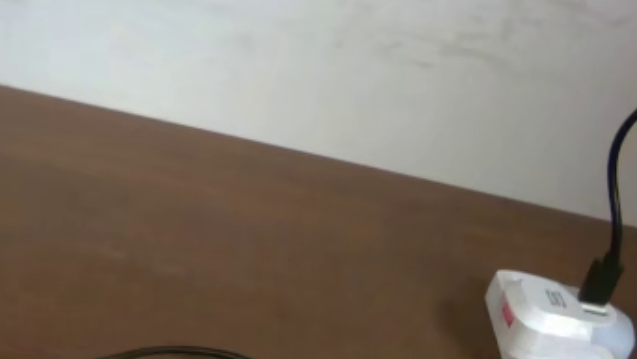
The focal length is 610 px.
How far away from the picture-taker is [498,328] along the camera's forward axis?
395mm

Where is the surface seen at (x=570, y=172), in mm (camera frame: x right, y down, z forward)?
(244, -6, 640)

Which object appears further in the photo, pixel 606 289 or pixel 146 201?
pixel 146 201

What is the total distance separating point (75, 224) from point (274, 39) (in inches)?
10.71

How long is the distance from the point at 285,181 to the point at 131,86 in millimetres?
197

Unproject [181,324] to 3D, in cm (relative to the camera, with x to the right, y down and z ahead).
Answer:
(-8.4, 8.9, 35.8)

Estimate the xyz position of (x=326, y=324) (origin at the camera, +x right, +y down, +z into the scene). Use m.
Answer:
(0.004, 0.094, 0.395)

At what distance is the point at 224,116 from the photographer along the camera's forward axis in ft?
2.047

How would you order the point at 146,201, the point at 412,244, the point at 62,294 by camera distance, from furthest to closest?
the point at 412,244
the point at 146,201
the point at 62,294

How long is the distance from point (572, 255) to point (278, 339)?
0.321 m

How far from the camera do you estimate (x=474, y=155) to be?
2.084 ft

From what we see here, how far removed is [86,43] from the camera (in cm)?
59.6

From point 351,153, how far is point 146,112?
0.719 ft

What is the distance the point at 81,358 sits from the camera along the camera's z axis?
12.32 inches

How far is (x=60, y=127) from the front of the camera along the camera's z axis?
55.6 cm

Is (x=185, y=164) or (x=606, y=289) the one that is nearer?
(x=606, y=289)

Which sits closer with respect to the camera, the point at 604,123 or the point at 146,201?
the point at 146,201

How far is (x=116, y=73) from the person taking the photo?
0.608 metres

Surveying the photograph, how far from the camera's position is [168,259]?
1.355 feet

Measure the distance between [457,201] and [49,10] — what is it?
44.9 centimetres

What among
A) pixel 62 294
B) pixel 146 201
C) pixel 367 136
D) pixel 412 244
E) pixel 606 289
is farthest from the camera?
pixel 367 136

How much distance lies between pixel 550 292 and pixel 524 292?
17 millimetres

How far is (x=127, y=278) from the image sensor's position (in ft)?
1.261
